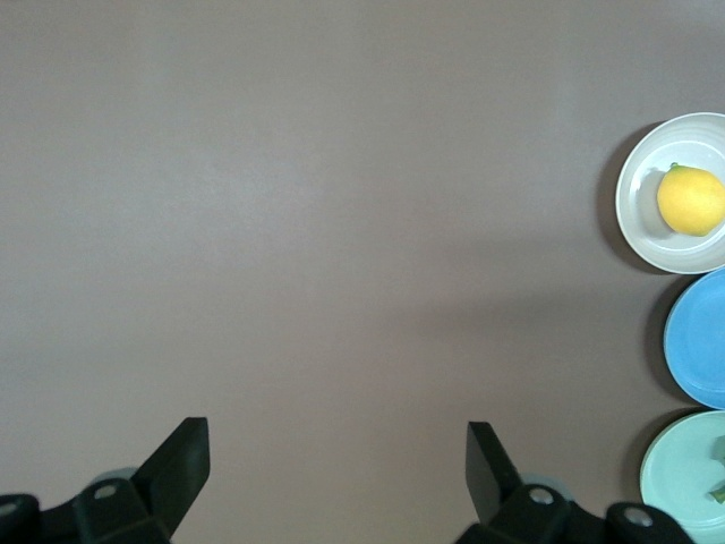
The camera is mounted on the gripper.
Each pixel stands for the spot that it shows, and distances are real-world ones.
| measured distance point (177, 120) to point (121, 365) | 33.5 centimetres. |
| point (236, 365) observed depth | 59.4 centimetres. |
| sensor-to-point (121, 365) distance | 59.4 centimetres. |
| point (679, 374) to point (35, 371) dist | 86.9 centimetres. |
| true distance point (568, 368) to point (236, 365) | 45.0 centimetres. |
